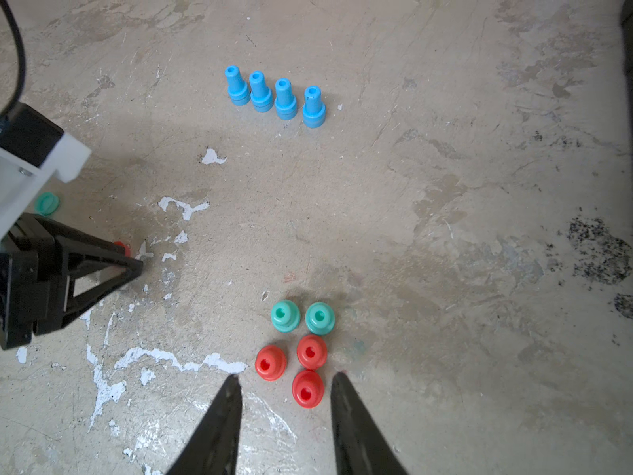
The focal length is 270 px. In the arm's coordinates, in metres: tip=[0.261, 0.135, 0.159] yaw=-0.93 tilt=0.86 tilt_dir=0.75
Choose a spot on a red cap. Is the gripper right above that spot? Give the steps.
Red cap: at (307, 381)
Going straight down, the gripper lands at: (306, 370)
Gap right in the picture ~ 0.002 m
Gap up in the picture ~ -0.006 m
Picture right, in the arm's axes = (cos(yaw), sin(yaw)) = (cos(-0.93), sin(-0.93)) = (0.598, -0.802)
Picture up, in the arm's axes = (-sin(yaw), cos(yaw)) = (0.802, 0.598)
Move = gap right * picture right + gap up * picture up = 0.002 * (0.598, -0.802) + (-0.006) * (0.802, 0.598) = (-0.004, -0.005) m
Target = tip + move = (0.261, 0.135) + (-0.004, -0.005) = (0.257, 0.130) m
Length of the move = sqrt((-0.004)**2 + (-0.005)**2) = 0.006 m
Lined up (within 0.02 m)? 0.006 < 0.02, so yes
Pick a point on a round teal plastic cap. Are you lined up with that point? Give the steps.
Round teal plastic cap: at (321, 315)
Going straight down, the gripper lands at: (306, 370)
Gap right in the picture ~ 0.014 m
Gap up in the picture ~ 0.038 m
Picture right, in the arm's axes = (cos(yaw), sin(yaw)) = (cos(-0.93), sin(-0.93)) = (0.598, -0.802)
Picture up, in the arm's axes = (-sin(yaw), cos(yaw)) = (0.802, 0.598)
Move = gap right * picture right + gap up * picture up = 0.014 * (0.598, -0.802) + 0.038 * (0.802, 0.598) = (0.039, 0.011) m
Target = tip + move = (0.261, 0.135) + (0.039, 0.011) = (0.300, 0.146) m
Length of the move = sqrt(0.039**2 + 0.011**2) = 0.041 m
Lined up (within 0.02 m)? 0.041 >= 0.02, so no
